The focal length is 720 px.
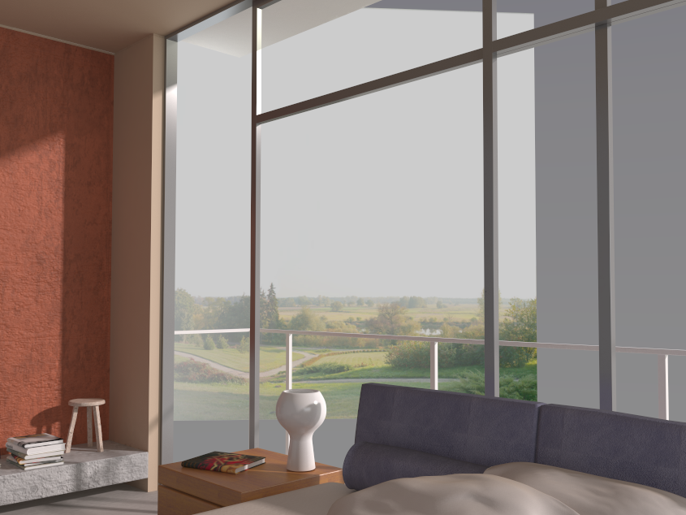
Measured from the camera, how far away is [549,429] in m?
2.38

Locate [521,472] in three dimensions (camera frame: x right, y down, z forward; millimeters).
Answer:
(551, 663, 2213)

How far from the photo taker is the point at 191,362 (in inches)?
847

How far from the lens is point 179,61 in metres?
22.0

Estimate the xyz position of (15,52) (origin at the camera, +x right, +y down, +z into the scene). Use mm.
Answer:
(-2237, -1401, 4941)

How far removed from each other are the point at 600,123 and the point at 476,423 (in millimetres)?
1247

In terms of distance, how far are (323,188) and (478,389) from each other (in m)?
7.82

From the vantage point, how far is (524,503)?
1.95 meters

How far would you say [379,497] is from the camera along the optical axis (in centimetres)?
217

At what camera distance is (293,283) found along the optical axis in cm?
2190

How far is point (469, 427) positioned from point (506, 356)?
2040 centimetres

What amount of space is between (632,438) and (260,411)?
66.0 ft

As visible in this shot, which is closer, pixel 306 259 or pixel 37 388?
pixel 37 388

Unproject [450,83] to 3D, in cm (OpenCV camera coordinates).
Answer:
(336, -545, 2266)

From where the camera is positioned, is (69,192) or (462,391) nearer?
(69,192)

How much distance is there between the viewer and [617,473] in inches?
86.2

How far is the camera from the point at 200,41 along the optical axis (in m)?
5.20

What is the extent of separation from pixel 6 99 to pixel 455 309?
18.5 m

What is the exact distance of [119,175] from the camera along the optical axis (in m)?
5.32

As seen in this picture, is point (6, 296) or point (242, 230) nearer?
point (6, 296)

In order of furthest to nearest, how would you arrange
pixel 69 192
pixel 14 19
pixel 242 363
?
1. pixel 242 363
2. pixel 69 192
3. pixel 14 19

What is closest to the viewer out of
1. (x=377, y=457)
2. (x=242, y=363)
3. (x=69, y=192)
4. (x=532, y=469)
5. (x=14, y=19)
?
(x=532, y=469)

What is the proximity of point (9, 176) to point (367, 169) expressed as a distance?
701 inches
